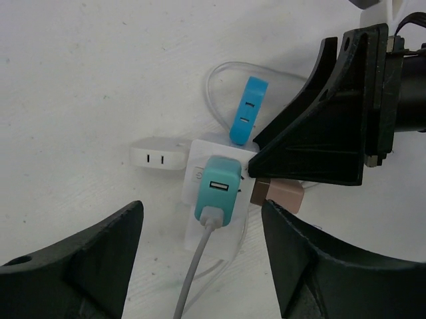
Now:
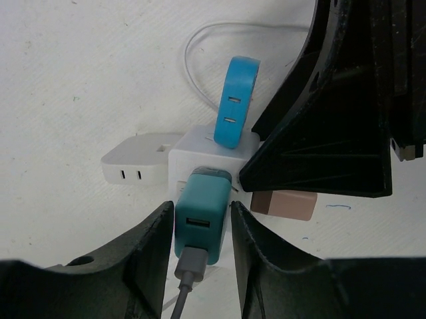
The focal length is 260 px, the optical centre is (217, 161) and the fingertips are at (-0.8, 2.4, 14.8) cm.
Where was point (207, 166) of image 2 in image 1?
[222, 155]
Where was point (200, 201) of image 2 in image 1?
[222, 170]
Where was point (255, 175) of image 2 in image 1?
[262, 163]
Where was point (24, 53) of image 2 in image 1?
[70, 52]
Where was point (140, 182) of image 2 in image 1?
[162, 166]
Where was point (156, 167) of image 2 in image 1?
[178, 154]
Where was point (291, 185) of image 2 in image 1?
[289, 175]
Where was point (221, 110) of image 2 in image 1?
[238, 112]
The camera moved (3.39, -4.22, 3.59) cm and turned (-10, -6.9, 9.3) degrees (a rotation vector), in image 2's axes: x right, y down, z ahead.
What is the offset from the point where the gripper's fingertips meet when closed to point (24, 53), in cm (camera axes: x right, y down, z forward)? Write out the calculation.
Same point in image 1: (70, 52)
Lens distortion: small
With the camera's turn undone = (70, 52) rotated by (10, 6.9, -9.3) degrees = (80, 28)
Parallax in x = 80 - 24 = 56 px
Pixels from centre = 80 - 217 = -137 px
Depth = (focal length * move right - pixels from centre * move ahead) / parallax = (260 * 3.39 - (-137) * 3.59) / 56 = (881.4 - (-491.83)) / 56 = 1373.23 / 56 = 24.5 cm
Right of the camera: about -18.4 cm
Down from the camera: about -10.3 cm
Offset = (right, down, depth) - fingertips = (-18.4, -10.3, 24.5) - (-0.8, 2.4, 14.8) = (-17.6, -12.7, 9.7) cm
Would closing now pinch that exact spot? no
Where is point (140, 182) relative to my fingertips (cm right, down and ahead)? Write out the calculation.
Same point in image 1: (162, 166)
Lens distortion: small
With the camera's turn undone = (162, 166) rotated by (10, 6.9, -9.3) degrees = (191, 127)
Parallax in y = 127 - 182 = -55 px
Pixels from centre = 127 - 161 = -34 px
Depth = (focal length * move down - pixels from centre * move ahead) / parallax = (260 * (-4.22) - (-34) * 3.59) / (-55) = (-1097.2 - (-122.06)) / (-55) = -975.14 / (-55) = 17.7 cm
Right of the camera = (x - centre x) * depth / focal length = (140 - 217) * 17.7 / 260 = -5.2 cm
Down from the camera = (y - centre y) * depth / focal length = (182 - 161) * 17.7 / 260 = 1.4 cm
Offset = (right, down, depth) - fingertips = (-5.2, 1.4, 17.7) - (-0.8, 2.4, 14.8) = (-4.4, -1.0, 2.9) cm
Would closing now pinch that exact spot? no
